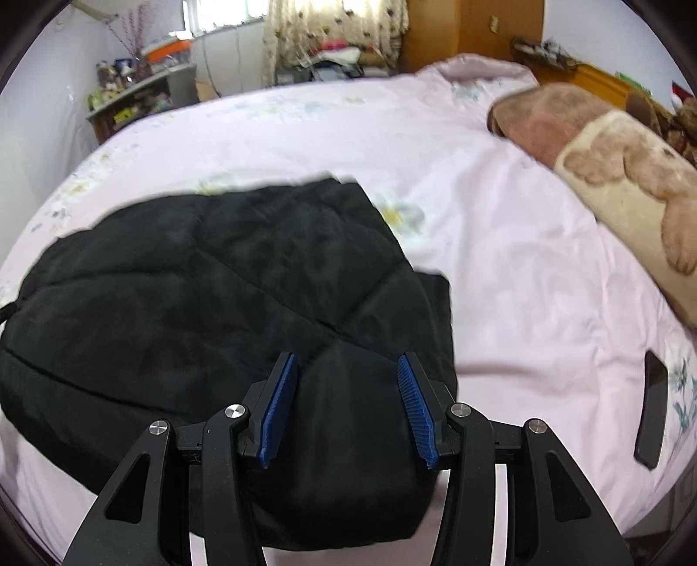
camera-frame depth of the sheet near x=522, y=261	24.8 centimeters
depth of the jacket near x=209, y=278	14.5 centimeters
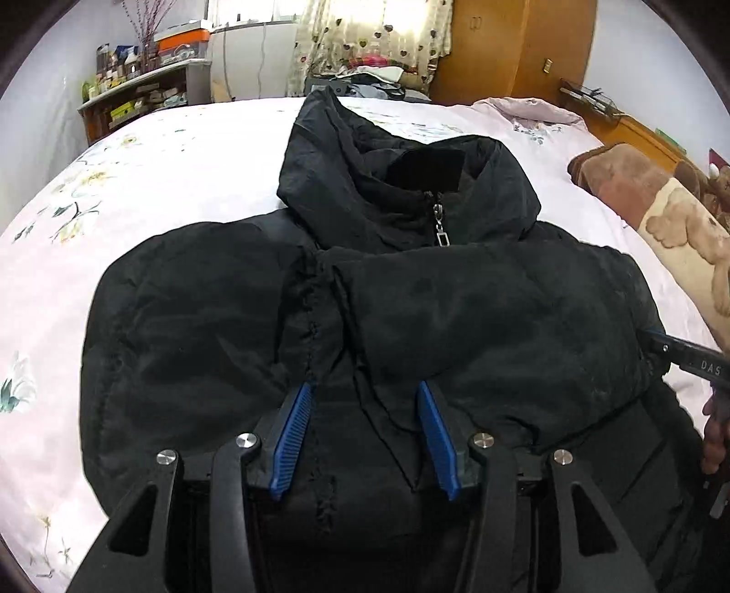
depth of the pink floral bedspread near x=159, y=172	27.8 centimeters
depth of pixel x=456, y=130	59.7 centimeters
